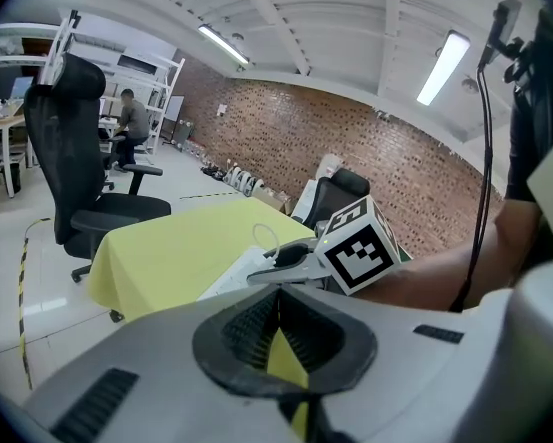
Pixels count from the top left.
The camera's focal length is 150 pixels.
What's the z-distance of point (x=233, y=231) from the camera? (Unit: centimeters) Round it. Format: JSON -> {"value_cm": 43}
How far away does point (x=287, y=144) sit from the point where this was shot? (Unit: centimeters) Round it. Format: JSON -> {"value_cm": 265}
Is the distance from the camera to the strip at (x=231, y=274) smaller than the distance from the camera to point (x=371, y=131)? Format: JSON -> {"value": true}
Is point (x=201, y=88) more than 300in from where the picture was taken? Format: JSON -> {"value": false}
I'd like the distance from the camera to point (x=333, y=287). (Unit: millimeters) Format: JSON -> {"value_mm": 156}
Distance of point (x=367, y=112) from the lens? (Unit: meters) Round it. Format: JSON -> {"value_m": 1.92}
